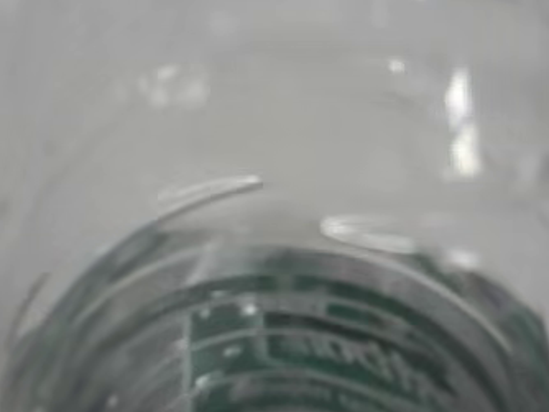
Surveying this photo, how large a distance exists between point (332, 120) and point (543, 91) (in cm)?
11.2

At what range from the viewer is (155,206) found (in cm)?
28.1

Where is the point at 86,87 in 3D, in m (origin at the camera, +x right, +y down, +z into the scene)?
(-0.083, -0.052, 0.351)

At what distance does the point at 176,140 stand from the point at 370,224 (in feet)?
0.296

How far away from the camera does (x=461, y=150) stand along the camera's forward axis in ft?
1.075

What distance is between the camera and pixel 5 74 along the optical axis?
363 mm

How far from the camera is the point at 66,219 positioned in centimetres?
27.3

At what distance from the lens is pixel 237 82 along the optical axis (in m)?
0.367

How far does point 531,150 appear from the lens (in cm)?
33.4

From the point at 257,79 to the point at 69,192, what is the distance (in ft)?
0.393

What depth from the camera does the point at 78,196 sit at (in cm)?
28.5

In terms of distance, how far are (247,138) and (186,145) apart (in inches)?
0.99

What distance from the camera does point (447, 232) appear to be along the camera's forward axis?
276 mm

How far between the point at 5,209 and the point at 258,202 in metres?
0.087

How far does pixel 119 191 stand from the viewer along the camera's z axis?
0.288 metres

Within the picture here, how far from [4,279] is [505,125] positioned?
0.712 ft

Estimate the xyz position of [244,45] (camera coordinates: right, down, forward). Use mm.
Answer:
(-15, -81, 401)

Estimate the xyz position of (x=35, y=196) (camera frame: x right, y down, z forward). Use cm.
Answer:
(-8.4, -0.4, 28.4)
